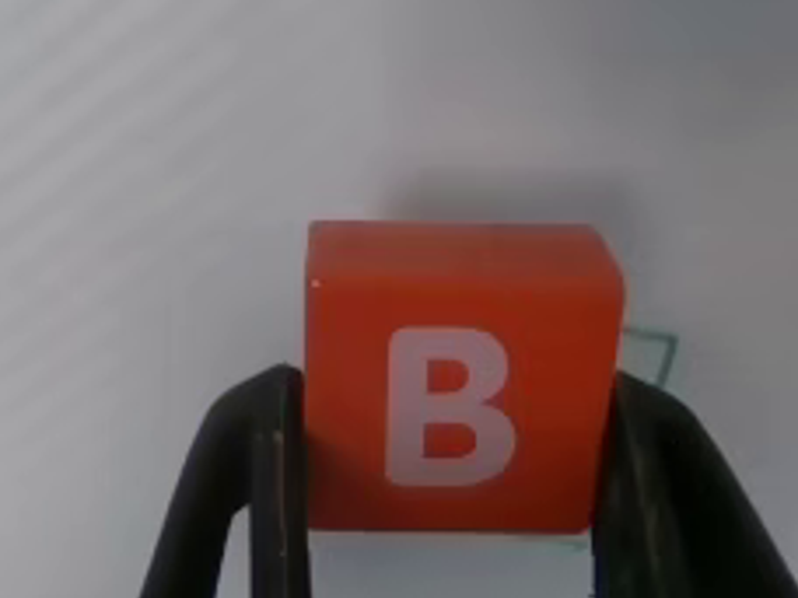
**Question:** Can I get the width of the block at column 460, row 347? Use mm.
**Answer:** Around 30 mm.

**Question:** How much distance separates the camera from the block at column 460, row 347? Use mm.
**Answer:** Around 109 mm.

